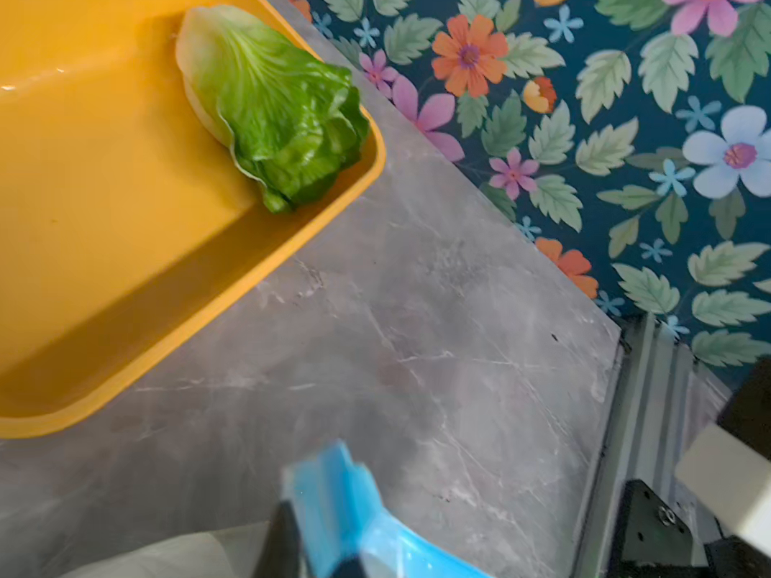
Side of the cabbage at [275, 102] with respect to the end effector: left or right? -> left
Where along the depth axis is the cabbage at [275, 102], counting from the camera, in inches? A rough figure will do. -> 14 inches
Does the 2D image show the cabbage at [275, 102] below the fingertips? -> no
